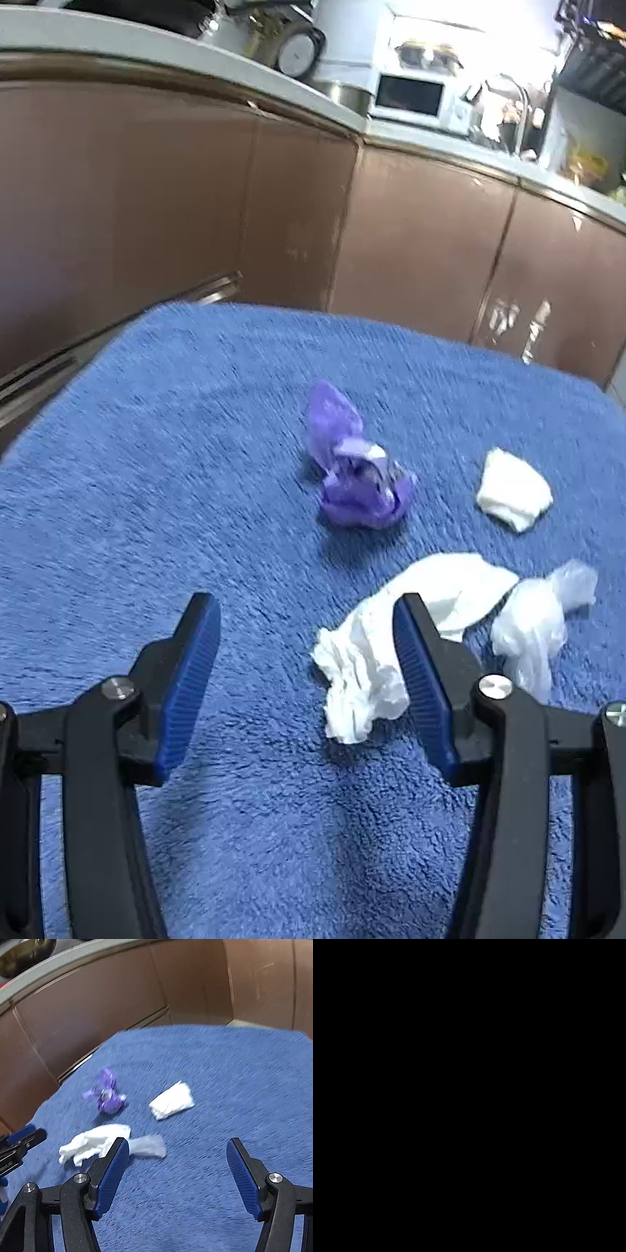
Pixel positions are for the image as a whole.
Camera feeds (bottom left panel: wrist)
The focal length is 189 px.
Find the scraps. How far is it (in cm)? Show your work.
Location: (171, 1101)
Edges: (151, 1110), (191, 1091)
Apparent size = sqrt((191 - 151)^2 + (1110 - 1091)^2) = 44 px
Real size: about 7.1 cm
Distance from the camera = focal length * real size / apparent size = 189 * 7.1 / 44 = 30.5 cm
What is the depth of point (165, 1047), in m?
0.439
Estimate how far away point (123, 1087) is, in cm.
36.9
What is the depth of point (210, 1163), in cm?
22.2
